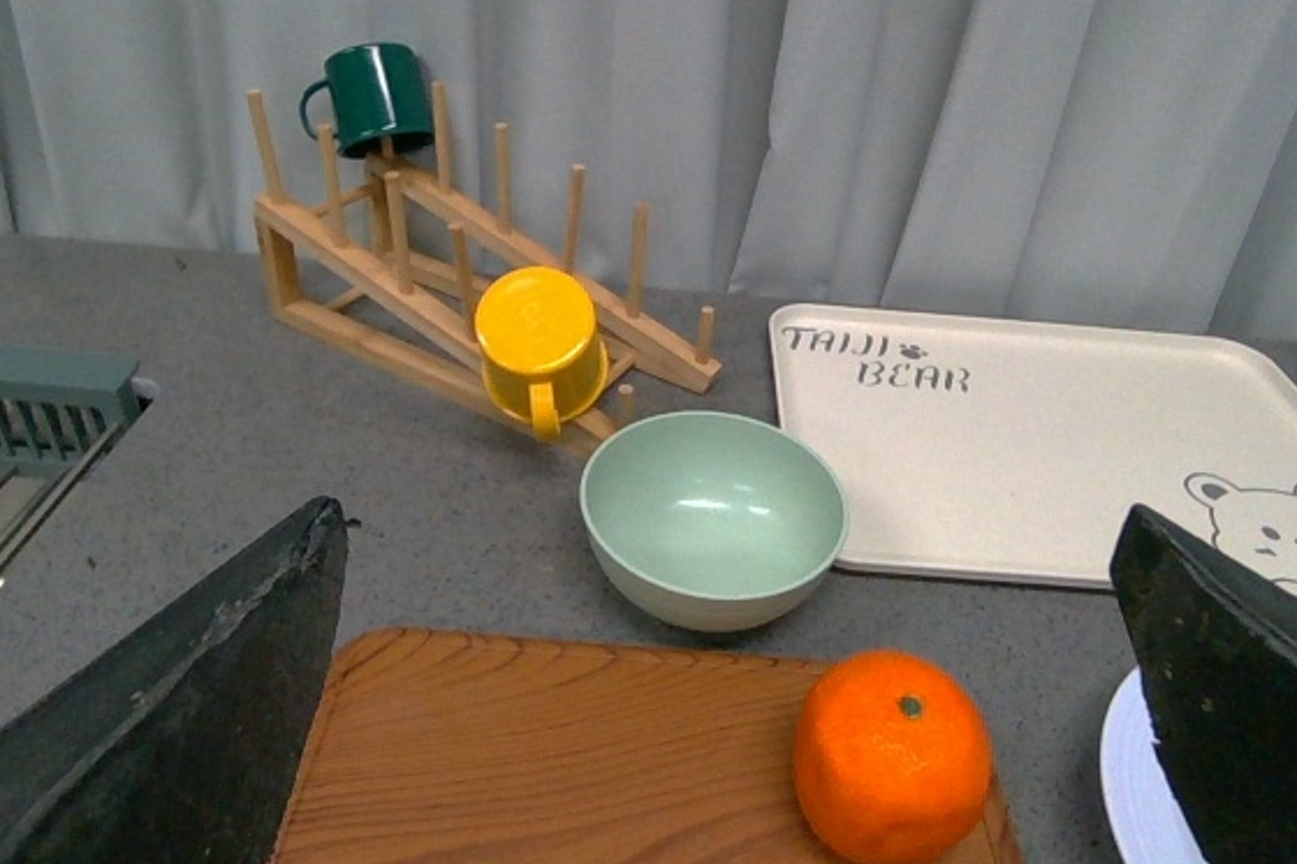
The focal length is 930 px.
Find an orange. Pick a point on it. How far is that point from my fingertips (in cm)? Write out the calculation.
Where the fingertips would meet: pixel (729, 532), depth ≈ 10.2 cm
Orange: pixel (892, 756), depth ≈ 33.0 cm
Ahead = object depth - fingertip depth = 33.0 - 10.2 = 22.8 cm
Right of the fingertips ≈ 8.2 cm
Down from the fingertips ≈ 12.2 cm
Total distance = sqrt(ahead^2 + right^2 + down^2) = sqrt(22.8^2 + 8.2^2 + 12.2^2) = 27.1 cm
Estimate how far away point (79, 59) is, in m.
0.687
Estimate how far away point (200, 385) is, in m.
0.619
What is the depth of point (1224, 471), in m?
0.606
